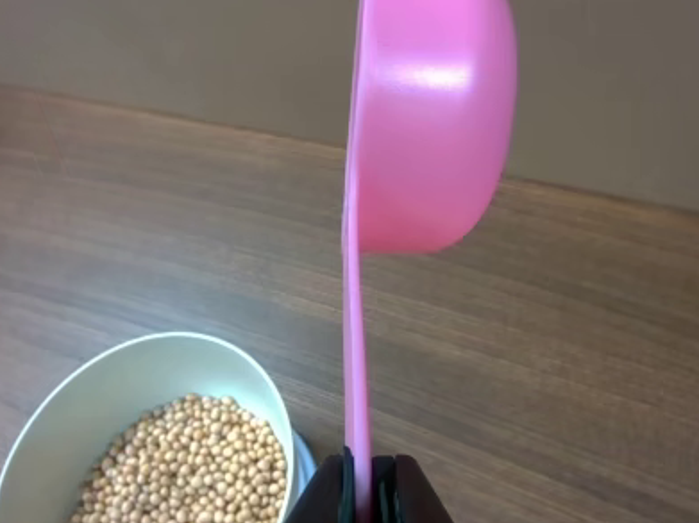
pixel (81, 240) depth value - 56.1 cm
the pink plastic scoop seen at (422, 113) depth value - 10.1 cm
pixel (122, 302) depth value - 50.7 cm
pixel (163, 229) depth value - 54.6 cm
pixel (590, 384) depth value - 38.0 cm
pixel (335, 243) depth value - 49.4 cm
